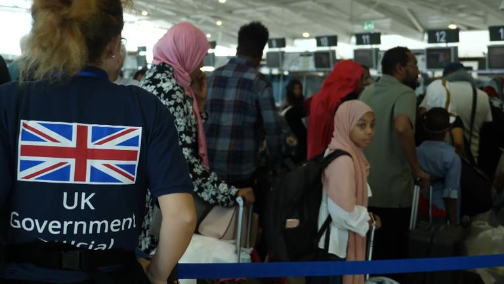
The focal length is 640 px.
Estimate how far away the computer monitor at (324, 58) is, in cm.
993.0
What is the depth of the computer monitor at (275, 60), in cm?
1071.9
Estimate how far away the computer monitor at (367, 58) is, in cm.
880.5
